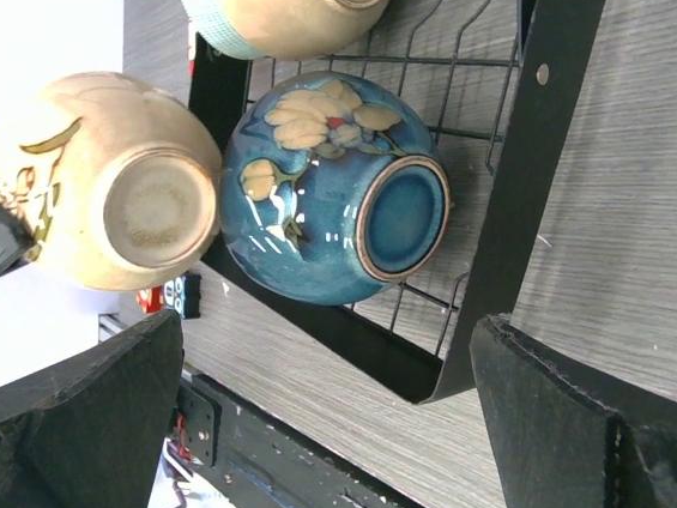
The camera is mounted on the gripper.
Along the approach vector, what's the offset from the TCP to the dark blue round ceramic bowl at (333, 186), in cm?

8.2 cm

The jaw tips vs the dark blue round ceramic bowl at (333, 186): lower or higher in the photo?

Lower

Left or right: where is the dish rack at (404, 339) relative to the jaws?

Right

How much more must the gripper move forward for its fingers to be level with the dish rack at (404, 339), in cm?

7.9 cm

